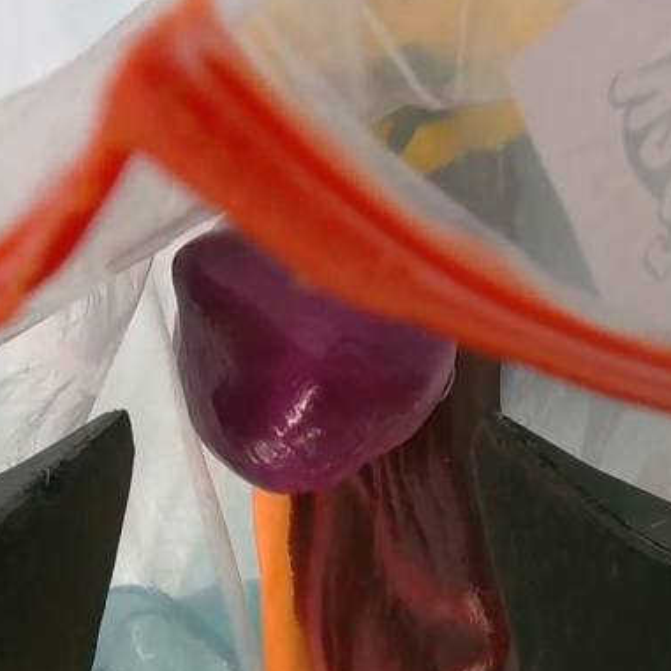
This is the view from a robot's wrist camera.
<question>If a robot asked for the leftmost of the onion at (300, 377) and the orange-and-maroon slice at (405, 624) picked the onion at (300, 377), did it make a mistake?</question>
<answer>No.</answer>
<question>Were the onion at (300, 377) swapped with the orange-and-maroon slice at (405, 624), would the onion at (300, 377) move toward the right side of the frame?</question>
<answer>Yes.</answer>
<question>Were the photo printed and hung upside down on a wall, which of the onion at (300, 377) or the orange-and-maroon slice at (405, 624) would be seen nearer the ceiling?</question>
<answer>The orange-and-maroon slice.</answer>
